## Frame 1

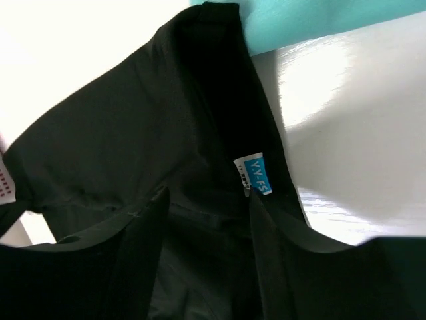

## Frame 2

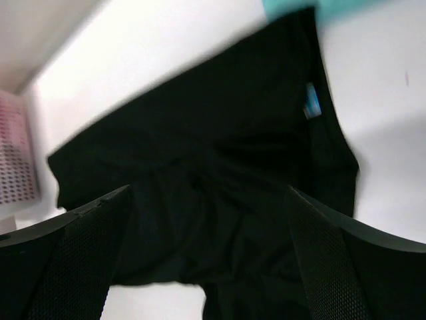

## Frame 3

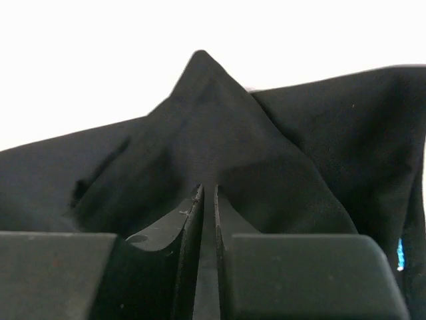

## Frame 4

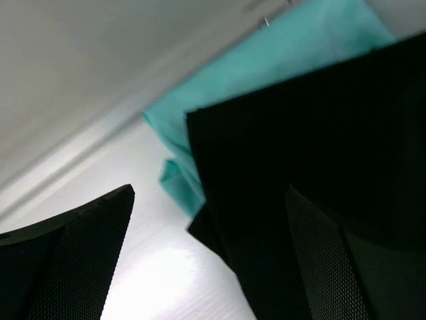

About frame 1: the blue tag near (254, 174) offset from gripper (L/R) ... right by 1 inch
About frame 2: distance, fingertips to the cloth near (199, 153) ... 8 inches
